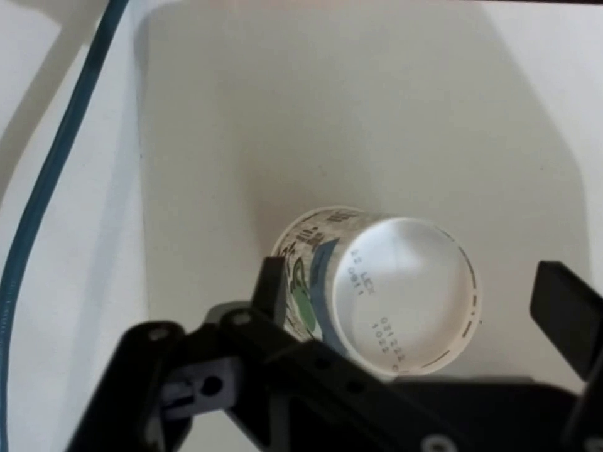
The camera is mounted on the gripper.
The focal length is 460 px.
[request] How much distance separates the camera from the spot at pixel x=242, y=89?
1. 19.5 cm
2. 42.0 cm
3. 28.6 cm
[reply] 3.
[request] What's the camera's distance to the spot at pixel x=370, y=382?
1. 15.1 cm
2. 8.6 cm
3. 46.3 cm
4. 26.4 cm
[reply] 2.
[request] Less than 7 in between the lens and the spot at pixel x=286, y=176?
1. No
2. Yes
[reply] 1.
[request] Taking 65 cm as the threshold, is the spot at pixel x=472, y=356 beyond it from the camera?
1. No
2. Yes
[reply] 1.
